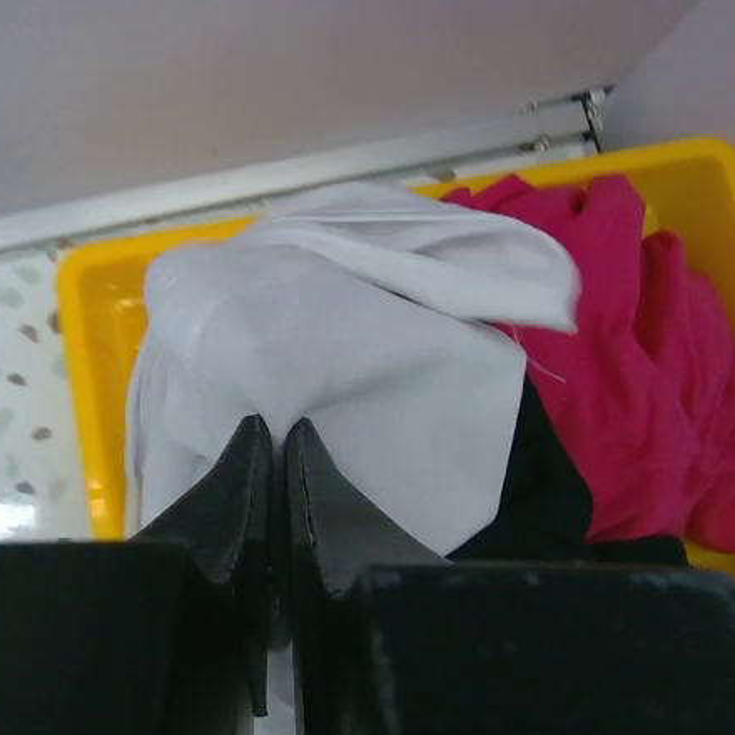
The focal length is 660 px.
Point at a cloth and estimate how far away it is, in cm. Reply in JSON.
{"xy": [652, 393], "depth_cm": 27.2}
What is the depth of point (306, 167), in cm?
41.4
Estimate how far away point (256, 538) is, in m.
0.082
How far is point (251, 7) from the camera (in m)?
0.268
